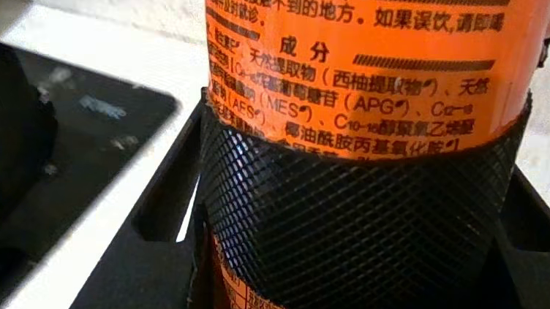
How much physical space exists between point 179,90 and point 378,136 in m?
0.248

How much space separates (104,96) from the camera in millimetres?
292

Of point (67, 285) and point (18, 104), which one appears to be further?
point (18, 104)

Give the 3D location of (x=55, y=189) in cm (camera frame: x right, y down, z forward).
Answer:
(-11.3, 1.8, 24.9)

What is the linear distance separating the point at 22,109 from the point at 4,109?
0.041 feet

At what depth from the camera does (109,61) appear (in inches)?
12.86

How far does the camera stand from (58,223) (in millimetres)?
235

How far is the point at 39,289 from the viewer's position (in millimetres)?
212

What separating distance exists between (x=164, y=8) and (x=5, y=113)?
12.1 centimetres

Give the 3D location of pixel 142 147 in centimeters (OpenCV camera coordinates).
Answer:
(-7.3, -0.4, 26.4)

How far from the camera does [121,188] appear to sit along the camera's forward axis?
24.9cm

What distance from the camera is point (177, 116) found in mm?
284

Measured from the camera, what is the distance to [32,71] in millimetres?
320

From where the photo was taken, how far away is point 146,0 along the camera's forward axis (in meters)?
0.323

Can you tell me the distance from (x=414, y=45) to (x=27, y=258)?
22.2cm

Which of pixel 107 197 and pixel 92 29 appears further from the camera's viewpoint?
pixel 92 29

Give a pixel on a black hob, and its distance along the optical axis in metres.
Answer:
(35, 147), 0.270 metres
